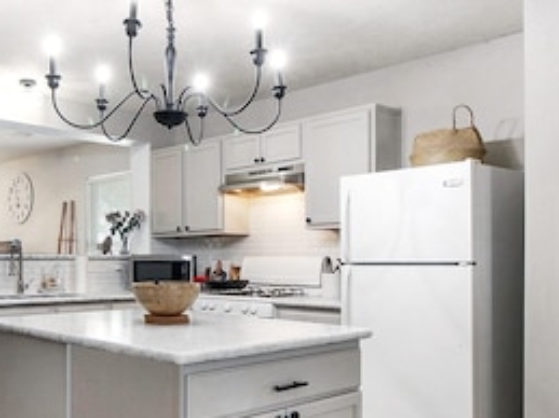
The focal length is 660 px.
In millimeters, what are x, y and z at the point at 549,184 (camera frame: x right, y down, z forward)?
(1139, -91, 3164)

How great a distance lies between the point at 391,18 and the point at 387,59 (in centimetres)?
71

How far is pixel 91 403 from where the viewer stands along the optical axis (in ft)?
6.56

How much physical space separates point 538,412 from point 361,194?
133cm

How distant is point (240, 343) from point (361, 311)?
5.82 ft

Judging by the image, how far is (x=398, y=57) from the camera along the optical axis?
14.3 ft

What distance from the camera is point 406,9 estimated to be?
360 cm

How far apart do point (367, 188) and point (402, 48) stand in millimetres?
1046

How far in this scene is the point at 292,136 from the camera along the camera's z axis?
4.58 m

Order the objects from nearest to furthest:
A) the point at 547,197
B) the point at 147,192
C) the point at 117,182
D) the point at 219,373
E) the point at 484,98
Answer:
1. the point at 219,373
2. the point at 547,197
3. the point at 484,98
4. the point at 147,192
5. the point at 117,182

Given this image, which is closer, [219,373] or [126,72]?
[219,373]

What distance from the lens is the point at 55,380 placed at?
2155 millimetres

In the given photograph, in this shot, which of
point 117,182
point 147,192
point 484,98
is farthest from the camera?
point 117,182

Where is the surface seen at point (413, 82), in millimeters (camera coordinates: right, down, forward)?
(796, -773, 4454)

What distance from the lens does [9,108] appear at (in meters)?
4.53

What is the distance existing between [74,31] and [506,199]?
2412 millimetres

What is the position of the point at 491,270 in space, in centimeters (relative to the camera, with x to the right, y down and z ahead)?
(98, 31, 337)

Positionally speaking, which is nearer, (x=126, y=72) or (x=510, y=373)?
(x=510, y=373)

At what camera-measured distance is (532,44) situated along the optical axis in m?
3.28

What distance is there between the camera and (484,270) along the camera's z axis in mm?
3317

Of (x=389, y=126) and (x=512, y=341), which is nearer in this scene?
(x=512, y=341)

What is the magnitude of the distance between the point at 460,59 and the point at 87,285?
9.96ft

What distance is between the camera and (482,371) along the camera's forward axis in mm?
3269
